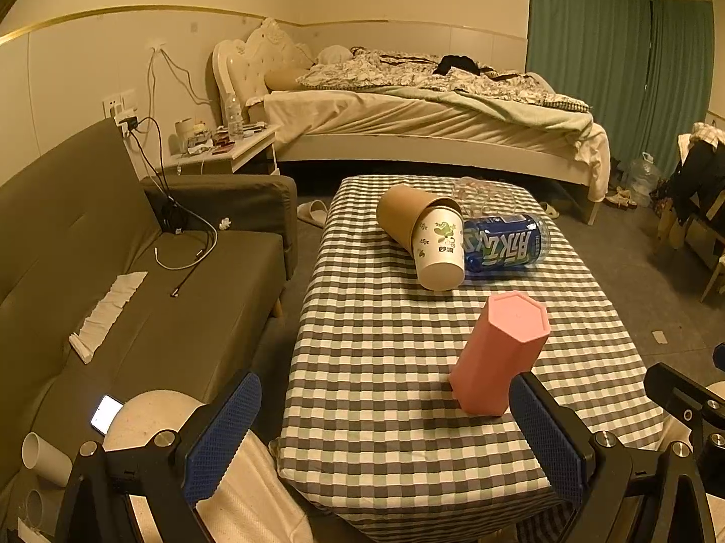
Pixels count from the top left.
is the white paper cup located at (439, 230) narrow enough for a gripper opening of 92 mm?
yes
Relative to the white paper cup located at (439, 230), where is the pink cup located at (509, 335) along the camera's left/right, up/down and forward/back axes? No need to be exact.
right 21 mm / down 95 mm / back 152 mm
